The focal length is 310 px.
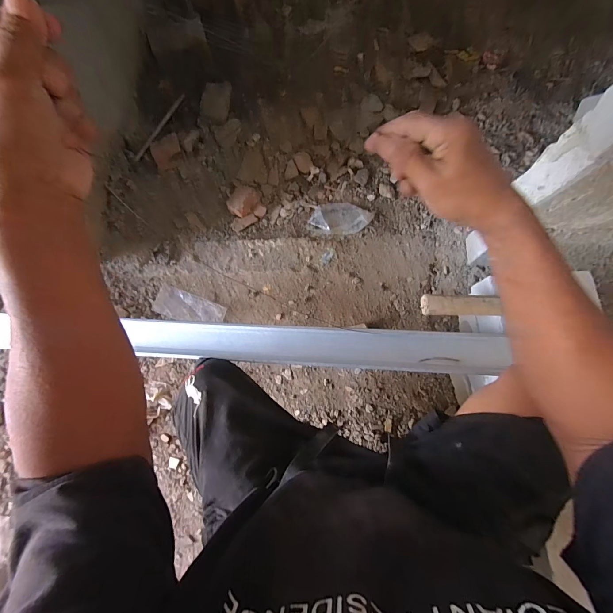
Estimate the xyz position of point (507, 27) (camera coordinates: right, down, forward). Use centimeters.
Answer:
(71.2, -98.7, 110.7)

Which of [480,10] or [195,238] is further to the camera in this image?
[480,10]

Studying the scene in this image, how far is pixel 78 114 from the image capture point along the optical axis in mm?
224

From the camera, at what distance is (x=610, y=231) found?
63.6cm

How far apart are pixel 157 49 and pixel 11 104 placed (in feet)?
4.003

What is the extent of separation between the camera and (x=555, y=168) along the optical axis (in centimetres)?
50.5

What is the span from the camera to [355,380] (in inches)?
30.92

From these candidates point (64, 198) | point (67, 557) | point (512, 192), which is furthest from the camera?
point (512, 192)

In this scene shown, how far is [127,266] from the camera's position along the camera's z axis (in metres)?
0.847

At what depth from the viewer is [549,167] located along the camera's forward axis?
517 mm

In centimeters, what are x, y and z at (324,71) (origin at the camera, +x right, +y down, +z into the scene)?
(6.2, -79.1, 105.4)

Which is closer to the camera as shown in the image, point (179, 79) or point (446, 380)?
point (446, 380)

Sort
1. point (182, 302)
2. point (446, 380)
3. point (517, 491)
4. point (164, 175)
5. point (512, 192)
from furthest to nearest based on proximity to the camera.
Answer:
point (164, 175) > point (182, 302) > point (446, 380) > point (517, 491) > point (512, 192)

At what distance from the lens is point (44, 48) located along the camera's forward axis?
0.197 metres

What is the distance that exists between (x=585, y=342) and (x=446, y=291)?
605mm

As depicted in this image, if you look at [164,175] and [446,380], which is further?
[164,175]

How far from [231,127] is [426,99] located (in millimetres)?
630

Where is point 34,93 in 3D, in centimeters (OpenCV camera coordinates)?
(-16.7, -13.0, 19.1)

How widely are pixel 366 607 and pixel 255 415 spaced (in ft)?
1.067

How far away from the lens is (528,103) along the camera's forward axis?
3.230 ft

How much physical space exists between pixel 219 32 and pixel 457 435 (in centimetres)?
144.2

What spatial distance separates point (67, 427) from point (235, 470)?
0.936 feet

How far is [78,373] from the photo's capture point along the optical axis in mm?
234
